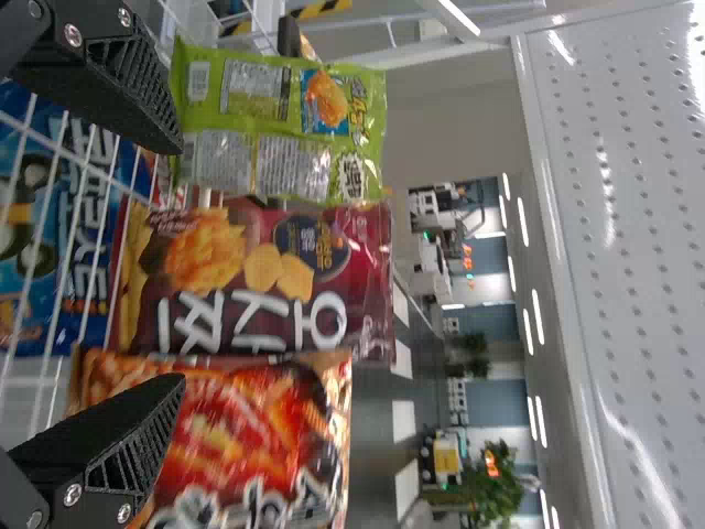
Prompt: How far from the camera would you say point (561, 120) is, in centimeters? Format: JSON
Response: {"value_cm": 39.1}

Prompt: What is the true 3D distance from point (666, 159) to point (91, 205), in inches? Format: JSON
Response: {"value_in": 19.6}

